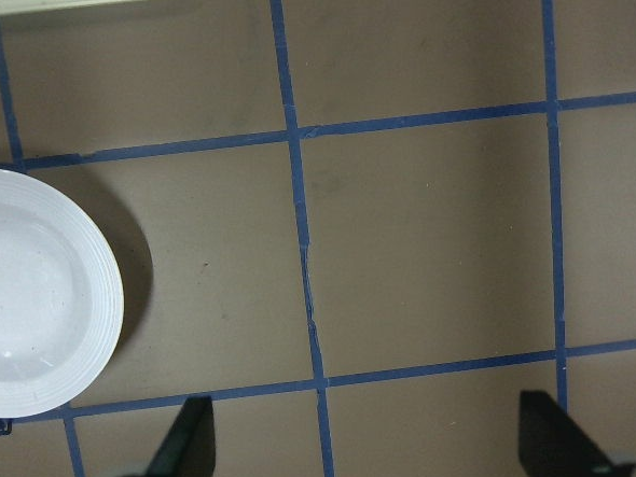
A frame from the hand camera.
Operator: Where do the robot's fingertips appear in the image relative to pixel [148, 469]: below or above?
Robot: Above.
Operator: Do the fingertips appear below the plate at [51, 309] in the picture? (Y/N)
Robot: Y.
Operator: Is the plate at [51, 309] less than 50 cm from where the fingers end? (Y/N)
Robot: Y.
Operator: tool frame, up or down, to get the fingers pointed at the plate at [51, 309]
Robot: Down.
